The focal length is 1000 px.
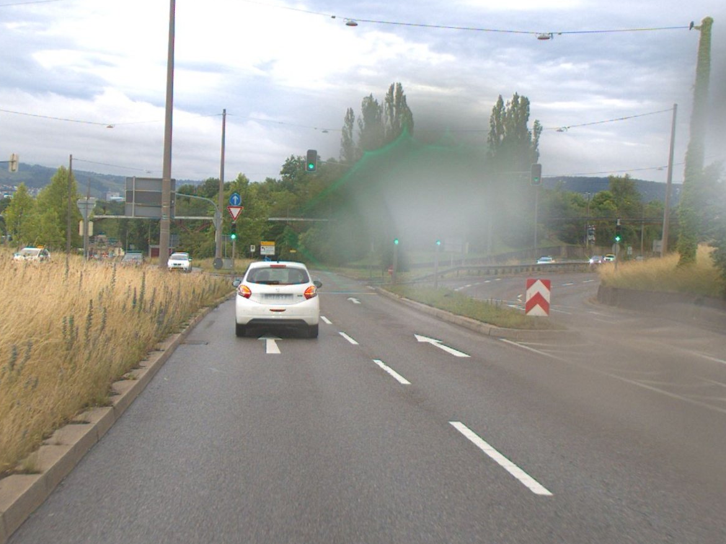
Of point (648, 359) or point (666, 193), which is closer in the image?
point (648, 359)

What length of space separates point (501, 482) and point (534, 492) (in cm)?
36

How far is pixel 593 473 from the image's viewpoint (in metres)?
7.46

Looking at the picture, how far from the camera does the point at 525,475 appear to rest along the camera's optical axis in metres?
7.33

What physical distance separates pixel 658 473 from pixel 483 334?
1390 centimetres

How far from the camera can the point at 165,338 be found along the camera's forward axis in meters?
15.4

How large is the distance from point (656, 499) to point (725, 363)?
11.2m

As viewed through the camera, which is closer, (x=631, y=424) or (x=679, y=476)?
(x=679, y=476)

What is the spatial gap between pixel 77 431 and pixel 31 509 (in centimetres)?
215

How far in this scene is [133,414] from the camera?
972 centimetres

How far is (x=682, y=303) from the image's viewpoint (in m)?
37.3

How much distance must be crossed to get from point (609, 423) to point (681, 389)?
3378 millimetres

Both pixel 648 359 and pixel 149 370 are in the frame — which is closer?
pixel 149 370

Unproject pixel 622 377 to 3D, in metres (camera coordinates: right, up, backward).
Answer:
(3.58, -1.38, -14.01)

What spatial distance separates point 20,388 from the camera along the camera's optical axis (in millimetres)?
7687

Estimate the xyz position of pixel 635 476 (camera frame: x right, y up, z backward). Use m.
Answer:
(1.99, -1.43, -7.43)

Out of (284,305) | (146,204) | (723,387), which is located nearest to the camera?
(723,387)

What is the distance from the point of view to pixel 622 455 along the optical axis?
27.2ft

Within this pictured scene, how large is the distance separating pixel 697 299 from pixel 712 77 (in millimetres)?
11594

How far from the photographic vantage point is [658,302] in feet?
130

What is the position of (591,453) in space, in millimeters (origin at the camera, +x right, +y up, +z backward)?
(1851, -1408, -8232)

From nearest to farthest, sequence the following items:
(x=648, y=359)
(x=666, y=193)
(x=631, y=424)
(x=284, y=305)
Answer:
(x=631, y=424), (x=648, y=359), (x=284, y=305), (x=666, y=193)

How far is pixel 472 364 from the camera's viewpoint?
1540cm
